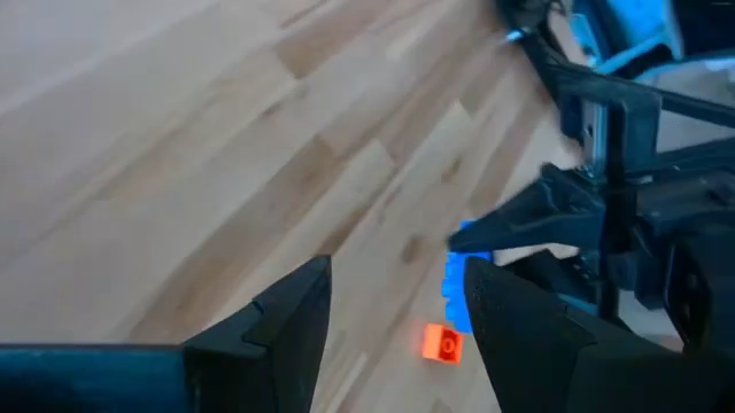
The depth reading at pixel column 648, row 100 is 200 mm.
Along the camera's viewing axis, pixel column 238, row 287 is 287 mm out.
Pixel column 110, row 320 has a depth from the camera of 239 mm.
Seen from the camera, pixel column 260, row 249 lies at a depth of 299 mm.
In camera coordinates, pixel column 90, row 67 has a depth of 249 mm.
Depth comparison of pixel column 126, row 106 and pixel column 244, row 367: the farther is pixel column 126, row 106.
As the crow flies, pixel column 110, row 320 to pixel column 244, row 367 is 249 mm.
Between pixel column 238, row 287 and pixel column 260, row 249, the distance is 33 mm.
